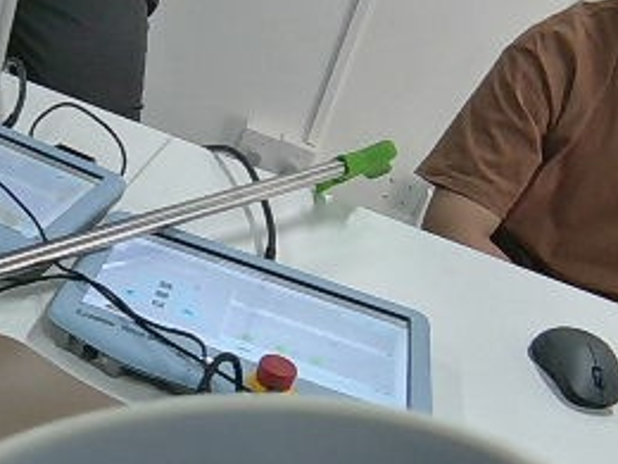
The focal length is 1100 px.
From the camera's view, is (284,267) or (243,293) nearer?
(243,293)

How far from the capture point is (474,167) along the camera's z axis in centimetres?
144.5

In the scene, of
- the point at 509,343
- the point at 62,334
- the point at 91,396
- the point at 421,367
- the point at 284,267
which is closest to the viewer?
the point at 91,396

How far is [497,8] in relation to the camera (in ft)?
7.878

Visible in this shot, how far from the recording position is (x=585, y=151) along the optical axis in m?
1.467

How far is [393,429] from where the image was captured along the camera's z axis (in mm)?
142

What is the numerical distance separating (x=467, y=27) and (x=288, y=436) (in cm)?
234.7

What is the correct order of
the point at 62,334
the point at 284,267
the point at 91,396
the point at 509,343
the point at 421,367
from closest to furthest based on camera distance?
the point at 91,396
the point at 62,334
the point at 421,367
the point at 284,267
the point at 509,343

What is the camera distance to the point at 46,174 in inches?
39.10

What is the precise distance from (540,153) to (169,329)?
766mm

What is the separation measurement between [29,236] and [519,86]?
0.767m

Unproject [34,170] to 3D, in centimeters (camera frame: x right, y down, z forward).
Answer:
(-25.3, -5.8, 99.6)

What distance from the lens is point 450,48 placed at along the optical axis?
2444 mm

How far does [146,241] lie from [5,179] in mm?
140

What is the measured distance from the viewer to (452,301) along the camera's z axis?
3.697ft

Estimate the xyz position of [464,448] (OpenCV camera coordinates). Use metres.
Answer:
(0.019, 0.026, 0.137)

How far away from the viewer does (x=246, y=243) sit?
105.5 cm

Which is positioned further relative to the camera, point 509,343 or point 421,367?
point 509,343

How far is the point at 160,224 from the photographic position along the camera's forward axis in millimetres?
953

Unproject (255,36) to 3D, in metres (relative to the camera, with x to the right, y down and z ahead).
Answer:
(-0.121, -0.434, 2.474)

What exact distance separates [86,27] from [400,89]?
115.3 centimetres

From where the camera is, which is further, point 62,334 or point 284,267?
point 284,267

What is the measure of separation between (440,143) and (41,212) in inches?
27.95
